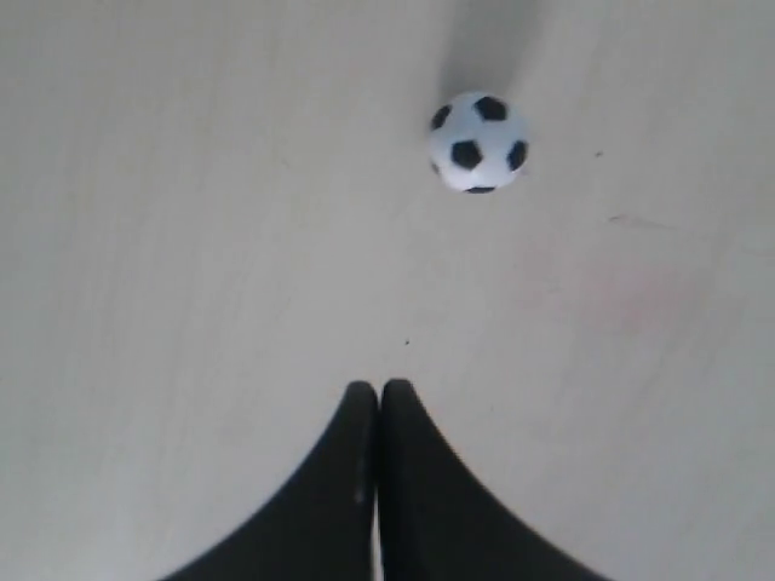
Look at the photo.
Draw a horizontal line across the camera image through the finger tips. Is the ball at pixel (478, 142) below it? No
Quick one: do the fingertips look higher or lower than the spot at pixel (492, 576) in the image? Higher
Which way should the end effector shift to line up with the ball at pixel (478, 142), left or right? Right
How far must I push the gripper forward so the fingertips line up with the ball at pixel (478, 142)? 9.6 cm
